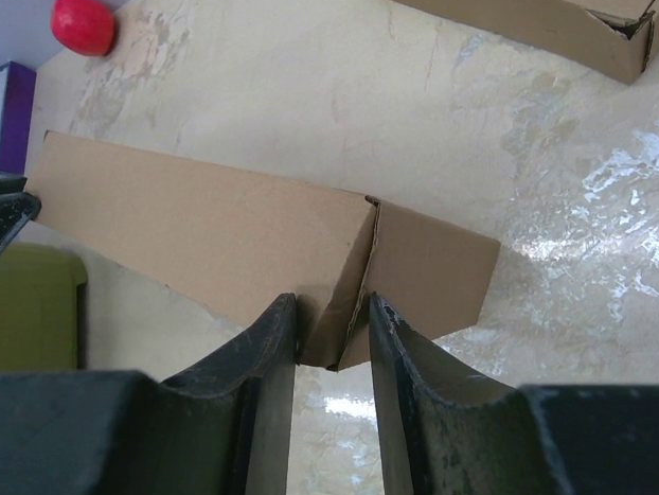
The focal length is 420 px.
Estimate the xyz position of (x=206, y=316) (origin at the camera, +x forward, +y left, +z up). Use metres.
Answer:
(0.446, 0.131, -0.074)

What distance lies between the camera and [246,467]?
0.212 feet

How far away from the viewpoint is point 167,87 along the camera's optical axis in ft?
1.709

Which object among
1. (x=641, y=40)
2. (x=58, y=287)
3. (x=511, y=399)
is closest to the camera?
(x=511, y=399)

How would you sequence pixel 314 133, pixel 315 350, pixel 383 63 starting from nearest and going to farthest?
pixel 315 350, pixel 383 63, pixel 314 133

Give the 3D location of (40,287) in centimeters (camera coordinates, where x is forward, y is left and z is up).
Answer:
(52.7, 36.4, -5.1)

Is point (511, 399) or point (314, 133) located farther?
point (314, 133)

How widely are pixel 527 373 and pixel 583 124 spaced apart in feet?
0.546

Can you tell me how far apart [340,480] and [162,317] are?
0.276 metres

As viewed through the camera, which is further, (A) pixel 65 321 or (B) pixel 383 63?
(A) pixel 65 321

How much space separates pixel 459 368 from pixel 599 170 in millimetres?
238

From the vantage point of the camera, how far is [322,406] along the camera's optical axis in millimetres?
356

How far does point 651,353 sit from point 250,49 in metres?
0.436

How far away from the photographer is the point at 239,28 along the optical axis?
1.494 ft

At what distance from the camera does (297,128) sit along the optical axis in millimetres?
398

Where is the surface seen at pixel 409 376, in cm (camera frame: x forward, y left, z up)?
(7.7, -1.5, -2.4)

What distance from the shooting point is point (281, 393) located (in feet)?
0.258

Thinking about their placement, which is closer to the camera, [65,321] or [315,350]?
[315,350]

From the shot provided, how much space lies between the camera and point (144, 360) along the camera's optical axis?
50.0 centimetres

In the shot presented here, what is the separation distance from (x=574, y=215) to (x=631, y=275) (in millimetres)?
48

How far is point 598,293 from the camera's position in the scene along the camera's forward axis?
25.2 cm

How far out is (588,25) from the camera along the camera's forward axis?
0.222m

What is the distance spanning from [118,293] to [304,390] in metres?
0.316
